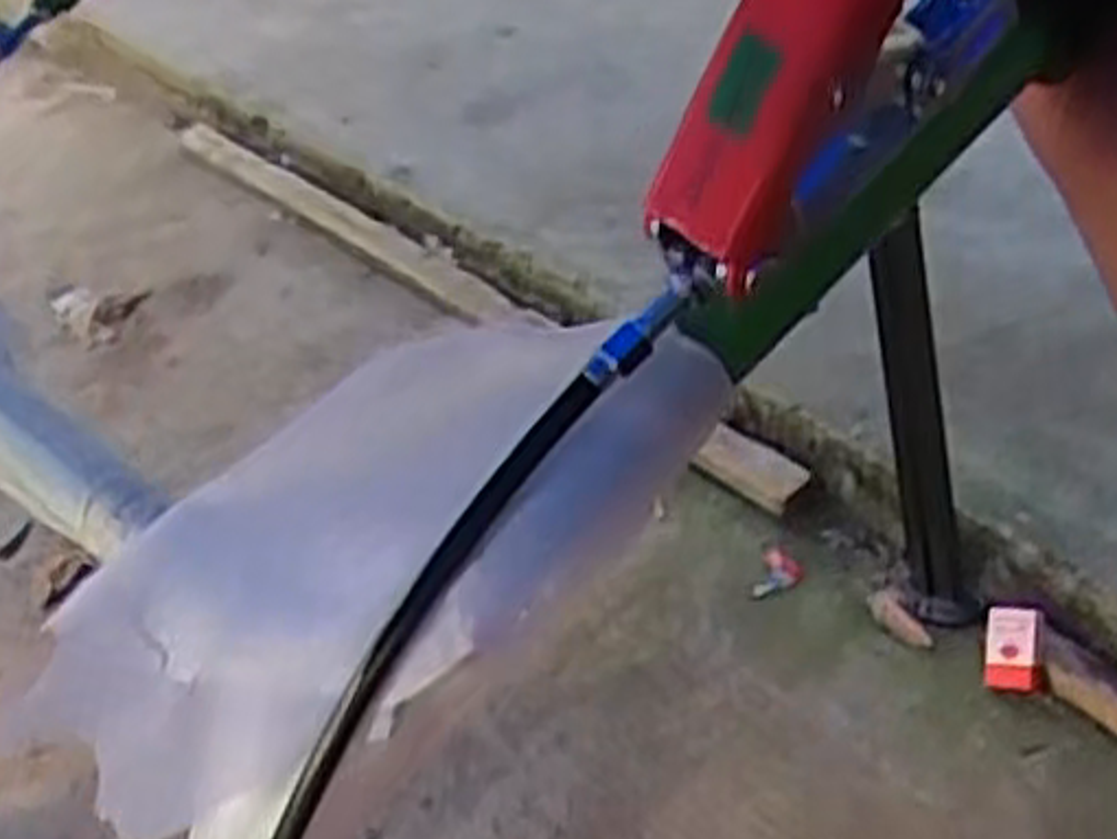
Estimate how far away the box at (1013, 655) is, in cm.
168.7
